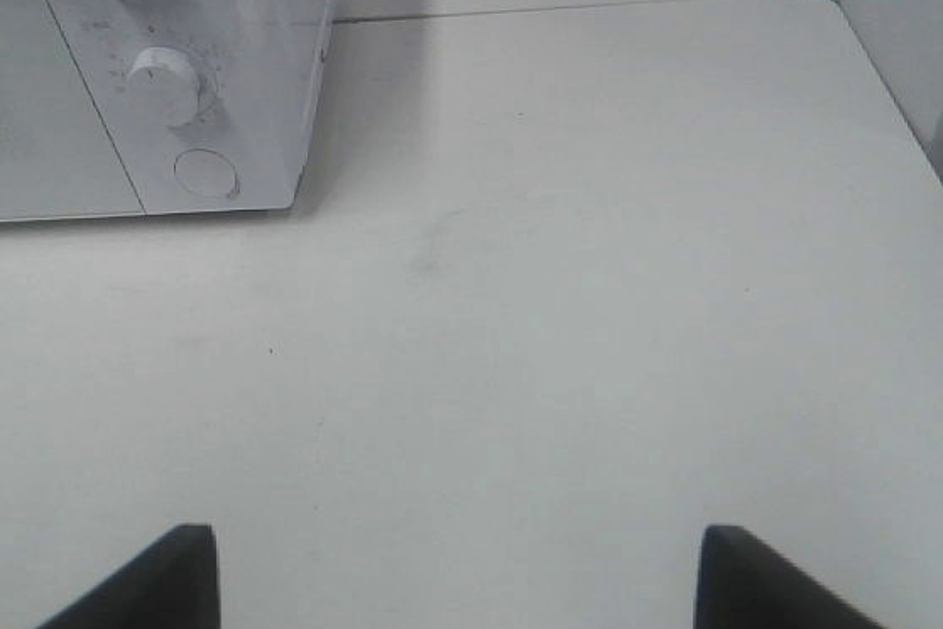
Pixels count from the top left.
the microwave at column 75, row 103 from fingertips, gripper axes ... 201mm to the left; 38mm up; 385mm forward
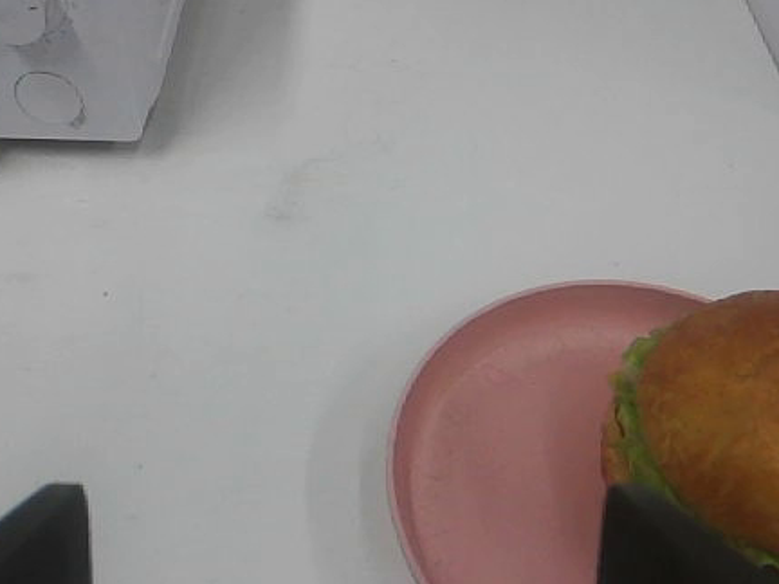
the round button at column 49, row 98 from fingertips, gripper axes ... 155mm to the left; 4mm up; 404mm forward
